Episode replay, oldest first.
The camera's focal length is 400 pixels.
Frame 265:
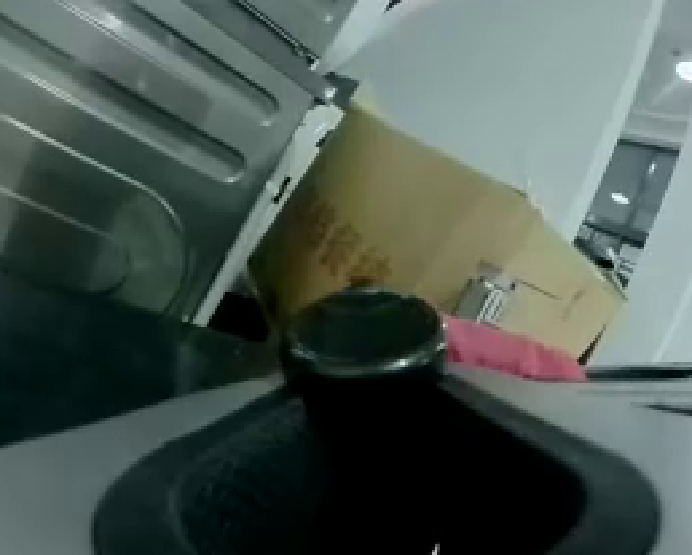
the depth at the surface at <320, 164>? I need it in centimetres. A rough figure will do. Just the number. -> 82
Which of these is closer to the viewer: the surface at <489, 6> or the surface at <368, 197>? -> surface at <368, 197>
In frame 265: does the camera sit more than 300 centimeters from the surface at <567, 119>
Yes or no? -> no
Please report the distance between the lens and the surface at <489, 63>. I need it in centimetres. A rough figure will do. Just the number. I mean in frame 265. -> 132
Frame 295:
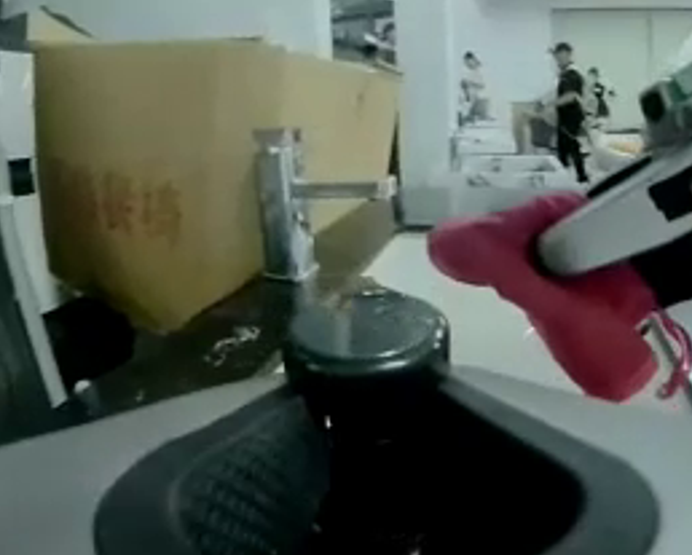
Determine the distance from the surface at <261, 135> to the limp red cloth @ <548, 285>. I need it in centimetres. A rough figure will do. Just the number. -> 33
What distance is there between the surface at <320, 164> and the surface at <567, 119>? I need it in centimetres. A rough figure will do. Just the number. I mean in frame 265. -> 79
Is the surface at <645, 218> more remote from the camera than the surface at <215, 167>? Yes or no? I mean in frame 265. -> yes
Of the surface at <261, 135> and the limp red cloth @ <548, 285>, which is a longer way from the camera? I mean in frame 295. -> surface at <261, 135>
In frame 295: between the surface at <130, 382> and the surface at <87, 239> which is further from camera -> surface at <87, 239>
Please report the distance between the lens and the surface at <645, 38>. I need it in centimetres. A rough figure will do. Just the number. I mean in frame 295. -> 378
